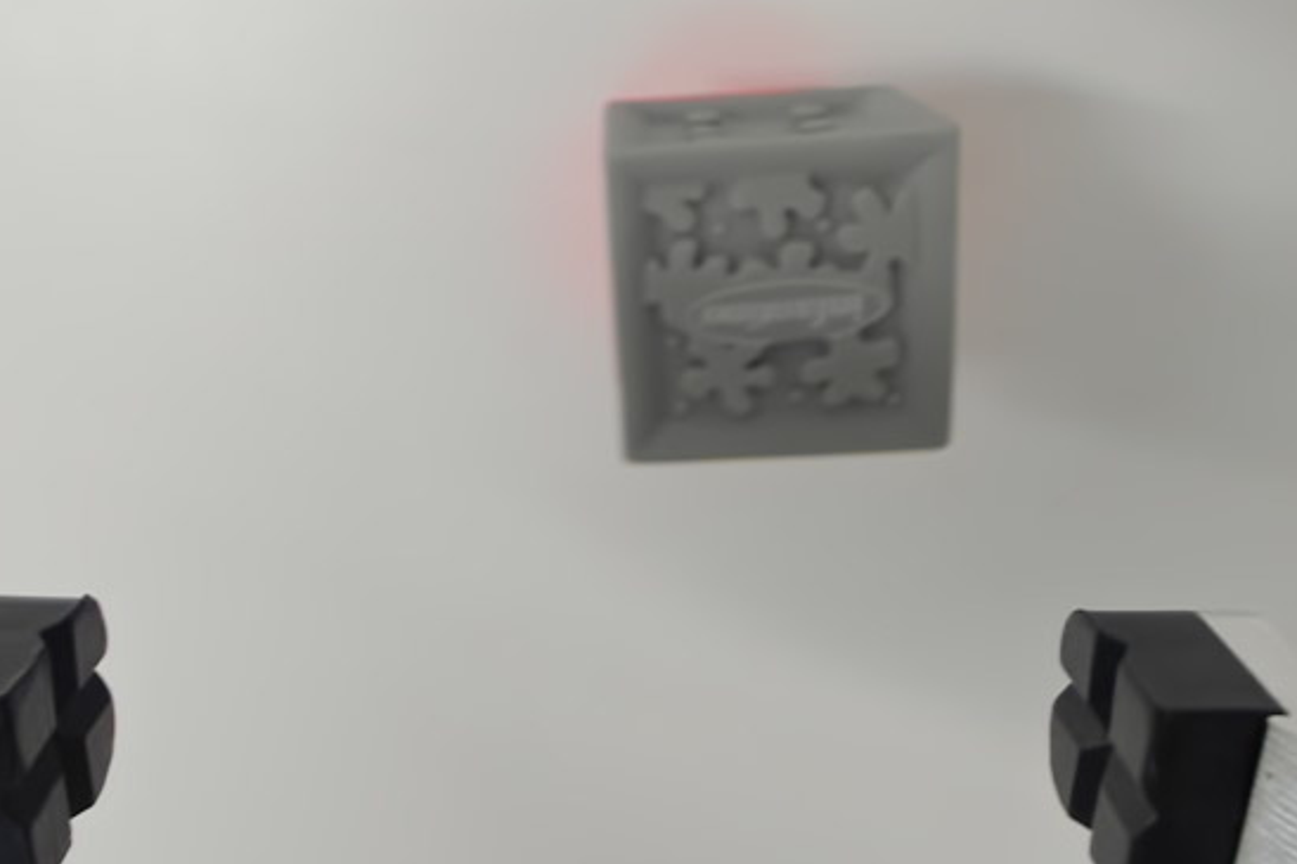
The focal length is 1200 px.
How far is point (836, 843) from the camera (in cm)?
35.2
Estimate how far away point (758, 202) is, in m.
0.191
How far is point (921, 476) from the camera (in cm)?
31.8
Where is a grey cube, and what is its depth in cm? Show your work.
Pixel: (784, 223)
Opposite edges: (615, 282), (953, 265)
Size in pixels = √((953 − 615)² + (282 − 265)²) = 338 px
Actual size ≈ 5.5 cm
Distance from the camera = focal length × actual size / size in pixels = 1200 × 5.5 / 338 = 19.5 cm
